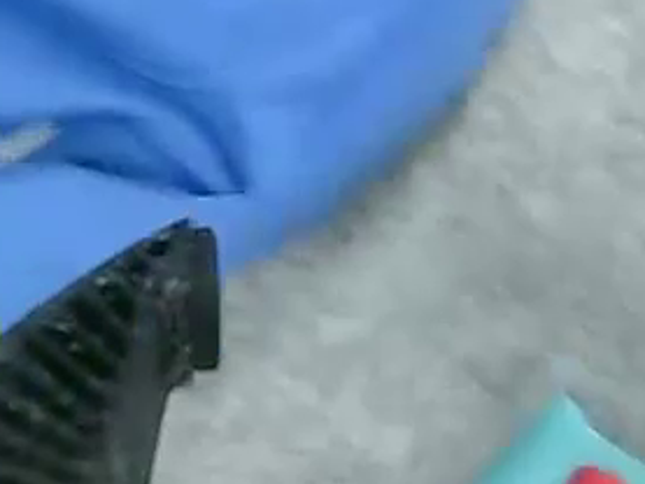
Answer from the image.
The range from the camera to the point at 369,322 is 24 centimetres.
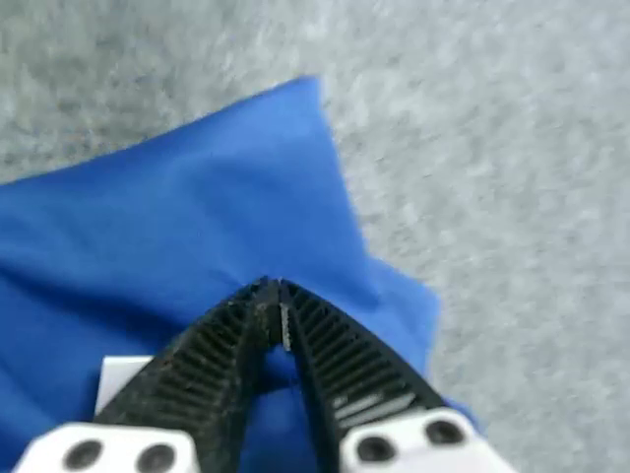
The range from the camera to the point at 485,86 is 20 centimetres.
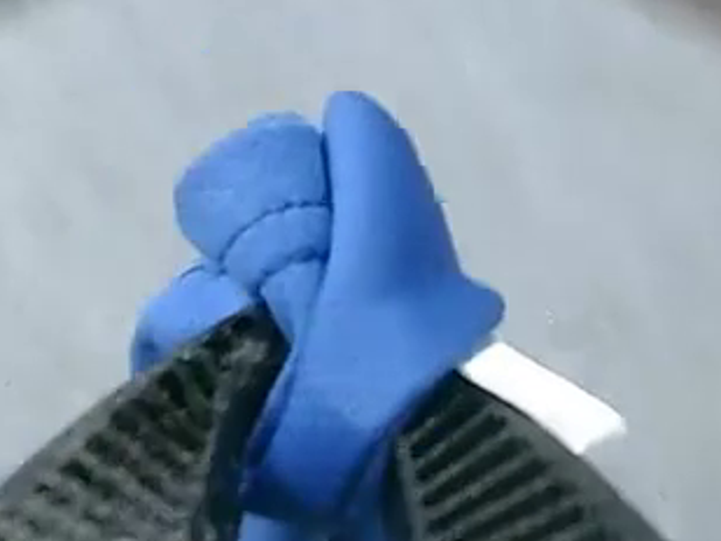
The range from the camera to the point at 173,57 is 56 centimetres.
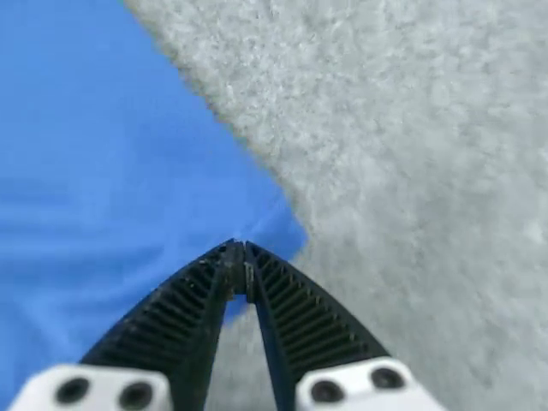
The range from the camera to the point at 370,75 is 16 centimetres.
